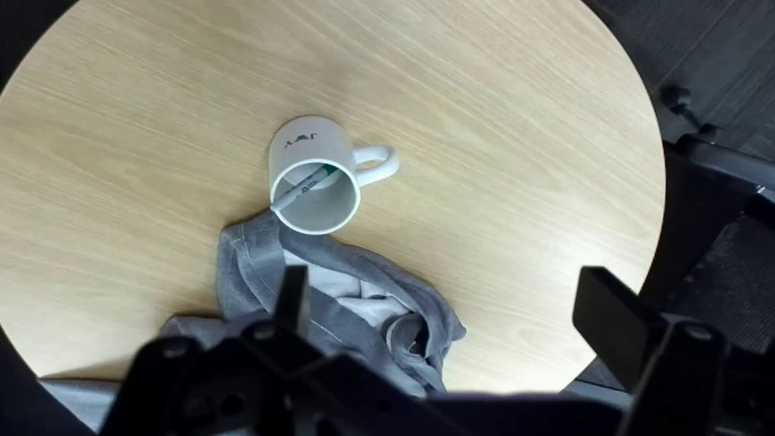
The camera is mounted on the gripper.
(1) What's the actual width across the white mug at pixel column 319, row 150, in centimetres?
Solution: About 11.1 centimetres.
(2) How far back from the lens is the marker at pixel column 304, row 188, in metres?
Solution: About 0.511 metres.
